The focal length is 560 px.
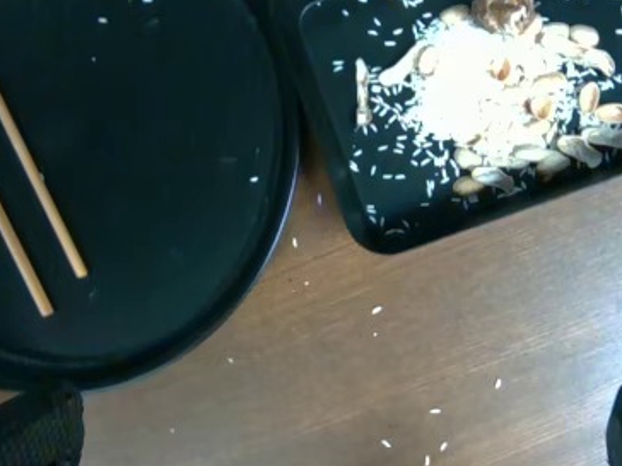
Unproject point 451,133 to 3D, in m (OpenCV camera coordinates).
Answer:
(0.092, -0.064, 0.353)

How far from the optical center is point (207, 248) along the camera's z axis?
0.388 meters

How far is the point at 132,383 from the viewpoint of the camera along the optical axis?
406 mm

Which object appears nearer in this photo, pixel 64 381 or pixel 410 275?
pixel 410 275

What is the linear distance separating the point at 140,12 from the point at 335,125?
162 mm

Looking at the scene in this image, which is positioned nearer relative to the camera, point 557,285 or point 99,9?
point 557,285

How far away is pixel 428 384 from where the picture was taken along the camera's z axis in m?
0.368

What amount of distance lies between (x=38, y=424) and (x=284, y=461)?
1.083 feet

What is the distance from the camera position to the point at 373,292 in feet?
1.221

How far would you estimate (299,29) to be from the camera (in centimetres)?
36.9

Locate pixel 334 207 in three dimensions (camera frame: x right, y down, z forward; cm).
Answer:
(1.6, -1.8, 37.4)

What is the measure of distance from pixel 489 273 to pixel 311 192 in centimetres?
12.9

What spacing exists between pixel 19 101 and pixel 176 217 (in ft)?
0.487

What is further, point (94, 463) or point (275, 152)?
point (94, 463)

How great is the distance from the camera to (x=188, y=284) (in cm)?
39.2

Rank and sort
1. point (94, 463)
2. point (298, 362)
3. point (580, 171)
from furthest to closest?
1. point (94, 463)
2. point (298, 362)
3. point (580, 171)

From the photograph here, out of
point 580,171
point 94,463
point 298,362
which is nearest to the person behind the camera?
point 580,171

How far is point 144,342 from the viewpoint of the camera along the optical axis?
0.400 m

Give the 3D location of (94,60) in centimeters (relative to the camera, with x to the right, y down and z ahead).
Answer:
(-15.4, -12.4, 39.9)

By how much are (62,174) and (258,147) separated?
0.484ft

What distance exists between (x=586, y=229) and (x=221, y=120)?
0.253 metres

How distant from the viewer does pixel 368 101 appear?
1.192 feet

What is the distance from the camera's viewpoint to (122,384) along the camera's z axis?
0.388m
